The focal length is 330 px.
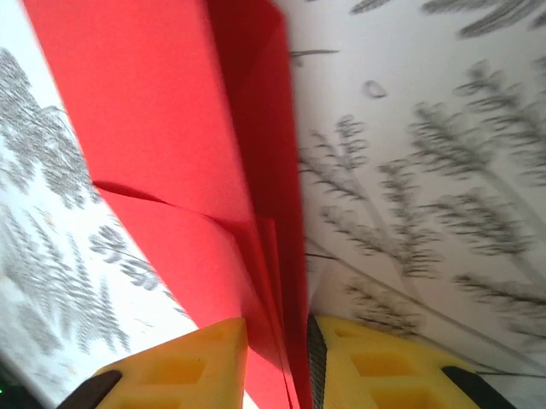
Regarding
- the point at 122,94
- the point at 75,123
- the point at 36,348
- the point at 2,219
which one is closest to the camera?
the point at 122,94

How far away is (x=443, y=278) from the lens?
7.0 centimetres

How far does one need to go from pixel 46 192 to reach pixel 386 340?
6.56 inches

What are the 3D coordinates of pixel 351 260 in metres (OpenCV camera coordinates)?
(0.019, 0.014, 0.081)

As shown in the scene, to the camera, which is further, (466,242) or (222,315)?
(222,315)

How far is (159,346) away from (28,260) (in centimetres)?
19.6

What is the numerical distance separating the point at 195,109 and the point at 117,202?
62mm

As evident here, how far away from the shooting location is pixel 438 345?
0.250 feet

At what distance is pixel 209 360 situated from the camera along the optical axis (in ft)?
0.220

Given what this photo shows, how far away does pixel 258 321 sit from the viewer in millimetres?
96

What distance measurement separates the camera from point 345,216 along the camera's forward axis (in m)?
0.077

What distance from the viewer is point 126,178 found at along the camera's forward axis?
11.8 centimetres

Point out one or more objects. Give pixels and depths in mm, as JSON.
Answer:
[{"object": "red paper", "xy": [171, 128], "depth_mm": 94}]

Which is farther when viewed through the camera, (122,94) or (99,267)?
(99,267)

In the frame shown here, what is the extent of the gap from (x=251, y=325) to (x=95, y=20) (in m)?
0.100

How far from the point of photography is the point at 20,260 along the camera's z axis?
223 mm

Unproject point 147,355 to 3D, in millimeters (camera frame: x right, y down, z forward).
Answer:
(-27, 32, 69)

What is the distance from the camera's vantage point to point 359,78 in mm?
65
